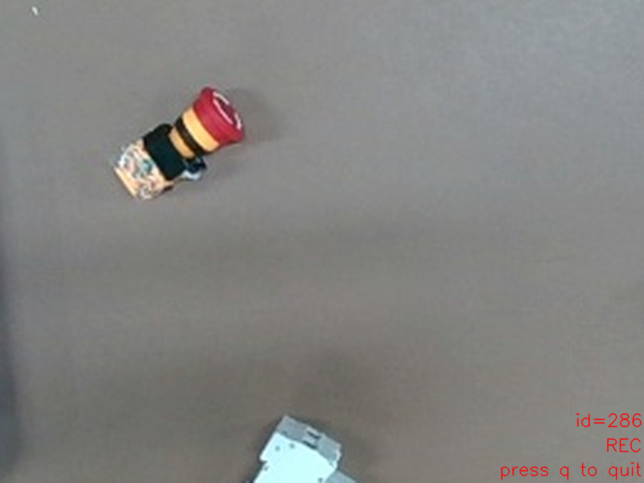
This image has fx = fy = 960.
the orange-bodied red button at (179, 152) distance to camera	23 in.
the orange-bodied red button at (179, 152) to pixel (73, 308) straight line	5 in.
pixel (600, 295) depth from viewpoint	23 in.
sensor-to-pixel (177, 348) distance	25 in.
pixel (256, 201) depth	24 in.
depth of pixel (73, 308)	25 in.
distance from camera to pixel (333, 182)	24 in.
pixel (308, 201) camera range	24 in.
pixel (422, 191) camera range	24 in.
